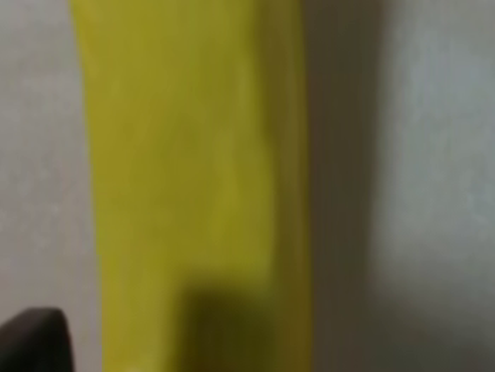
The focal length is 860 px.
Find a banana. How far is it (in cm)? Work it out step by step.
Pixel: (188, 157)
Opposite edges: (88, 149), (308, 131)
Apparent size = √((308 − 88)² + (149 − 131)²) = 221 px
Real size ≈ 3.3 cm
Distance from the camera = focal length × real size / apparent size = 860 × 3.3 / 221 = 12.8 cm
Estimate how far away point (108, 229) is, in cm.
13.1
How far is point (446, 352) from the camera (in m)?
0.178
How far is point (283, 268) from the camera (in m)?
0.132
